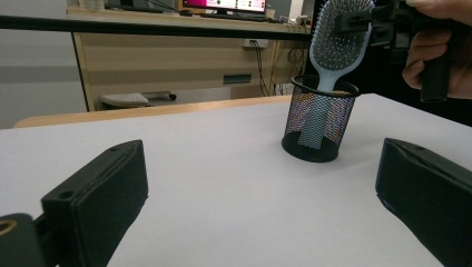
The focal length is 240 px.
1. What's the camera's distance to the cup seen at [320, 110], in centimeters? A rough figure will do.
about 29 centimetres
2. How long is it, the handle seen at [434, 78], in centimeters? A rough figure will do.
about 5 centimetres
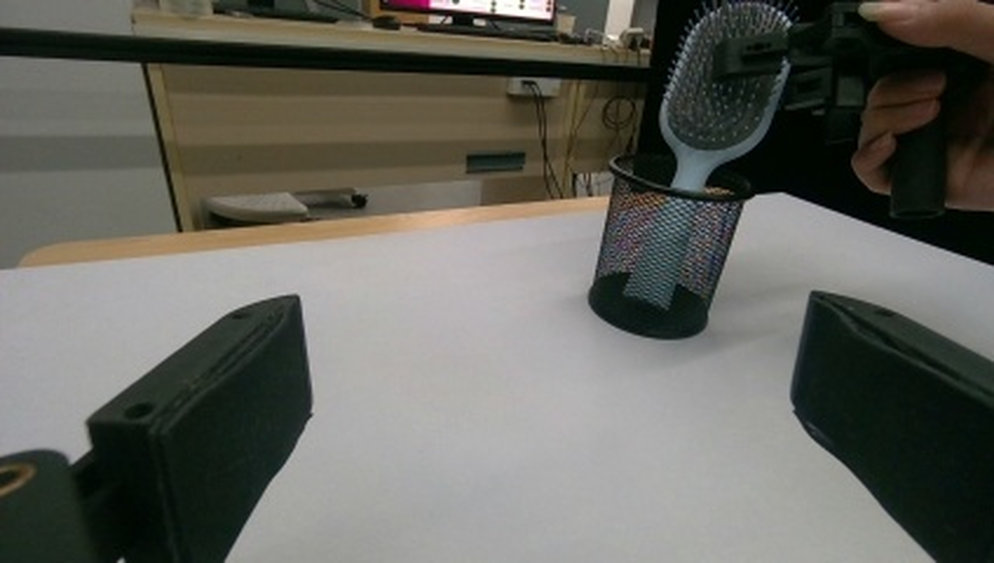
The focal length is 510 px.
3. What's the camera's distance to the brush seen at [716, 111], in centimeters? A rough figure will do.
about 32 centimetres
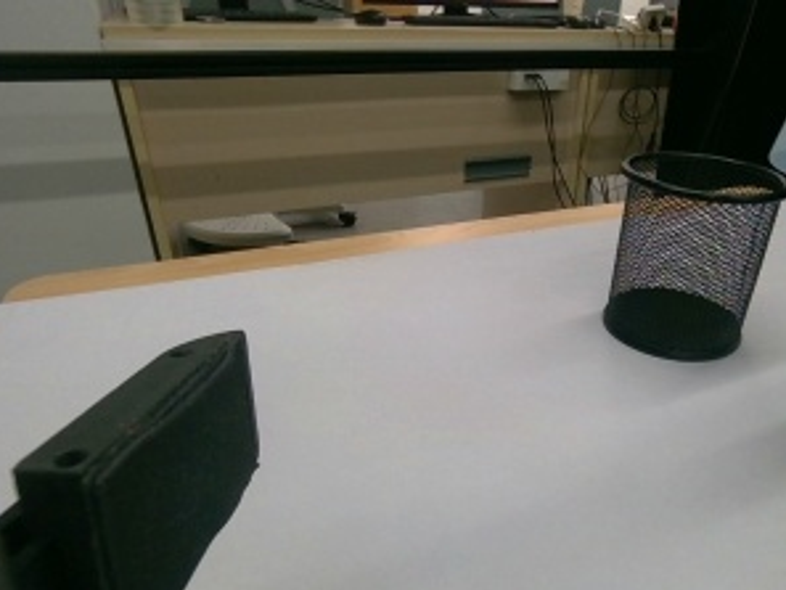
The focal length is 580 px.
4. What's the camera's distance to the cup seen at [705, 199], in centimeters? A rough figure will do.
about 28 centimetres
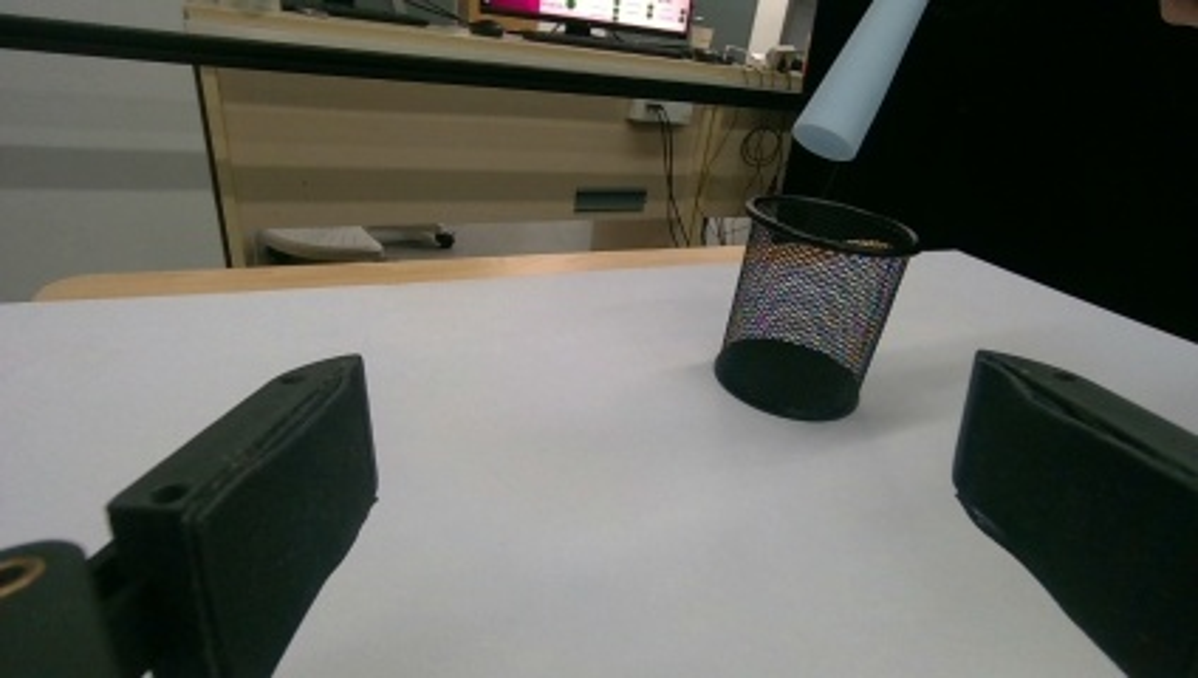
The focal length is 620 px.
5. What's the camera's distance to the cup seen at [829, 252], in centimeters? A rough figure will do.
about 28 centimetres
